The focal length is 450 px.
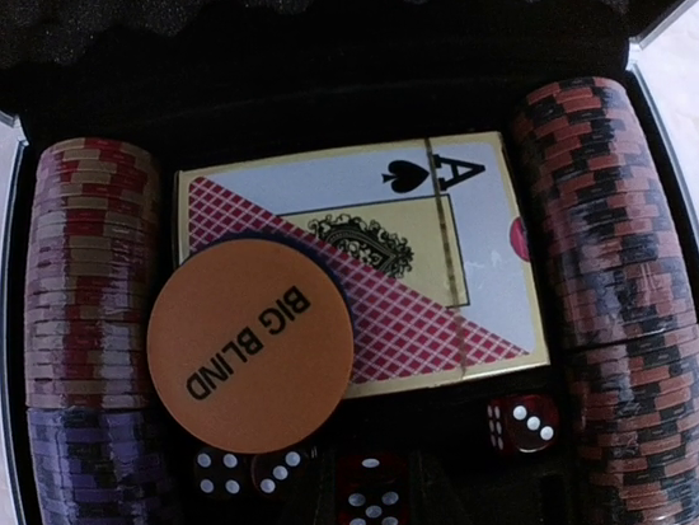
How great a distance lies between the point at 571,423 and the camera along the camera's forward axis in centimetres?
10.1

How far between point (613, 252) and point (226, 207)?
0.097 metres

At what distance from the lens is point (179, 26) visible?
104 mm

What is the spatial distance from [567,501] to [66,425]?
125 millimetres

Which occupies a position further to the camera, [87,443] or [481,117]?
[481,117]

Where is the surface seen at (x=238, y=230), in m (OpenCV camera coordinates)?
(-0.028, -0.008, 0.112)

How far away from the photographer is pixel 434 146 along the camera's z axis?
0.116m

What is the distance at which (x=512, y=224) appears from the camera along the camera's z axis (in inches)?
4.34

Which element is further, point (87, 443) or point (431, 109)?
point (431, 109)

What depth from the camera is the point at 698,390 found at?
0.082 meters

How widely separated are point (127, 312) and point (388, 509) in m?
0.075

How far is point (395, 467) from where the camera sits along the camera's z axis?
0.093 metres

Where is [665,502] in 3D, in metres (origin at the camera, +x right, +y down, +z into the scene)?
(0.072, 0.056, 0.075)

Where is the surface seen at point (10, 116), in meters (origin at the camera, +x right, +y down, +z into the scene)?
(-0.105, -0.044, 0.106)

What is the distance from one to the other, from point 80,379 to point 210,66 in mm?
84

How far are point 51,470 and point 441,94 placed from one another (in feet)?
0.440

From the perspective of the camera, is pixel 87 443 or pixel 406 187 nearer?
pixel 87 443

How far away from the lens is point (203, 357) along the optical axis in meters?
0.097

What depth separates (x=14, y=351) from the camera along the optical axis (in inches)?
3.80

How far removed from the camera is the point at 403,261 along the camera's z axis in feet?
0.356

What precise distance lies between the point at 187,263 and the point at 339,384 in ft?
0.148
